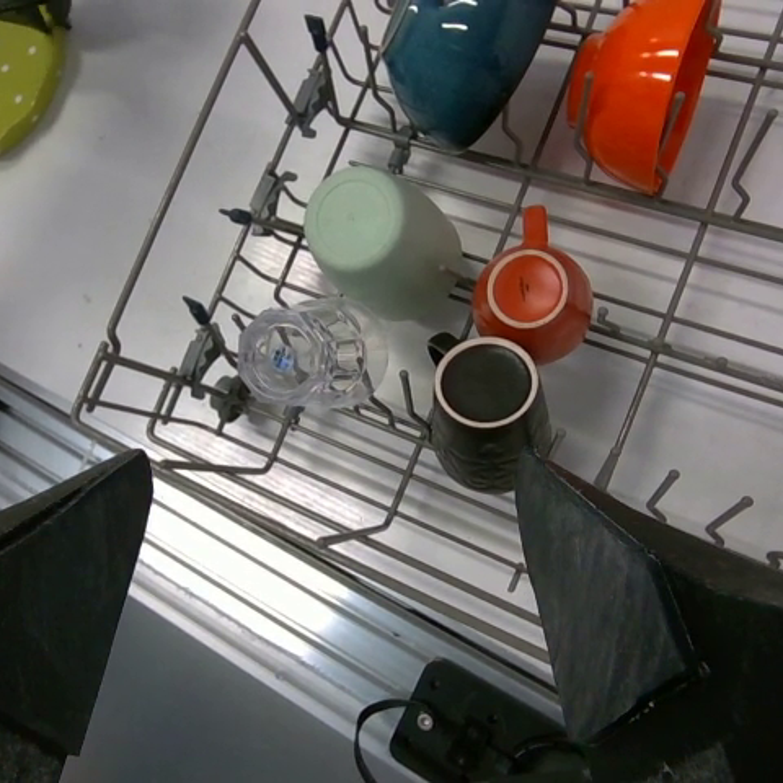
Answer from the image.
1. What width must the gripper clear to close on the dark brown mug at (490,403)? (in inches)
2.2 inches
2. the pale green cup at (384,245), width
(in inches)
2.5 inches
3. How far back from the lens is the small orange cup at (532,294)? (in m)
0.304 metres
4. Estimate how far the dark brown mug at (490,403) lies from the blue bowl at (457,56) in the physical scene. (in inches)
7.3 inches
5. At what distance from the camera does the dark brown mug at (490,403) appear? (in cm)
30.2 centimetres
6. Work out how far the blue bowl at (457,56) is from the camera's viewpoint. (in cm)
33.6 centimetres
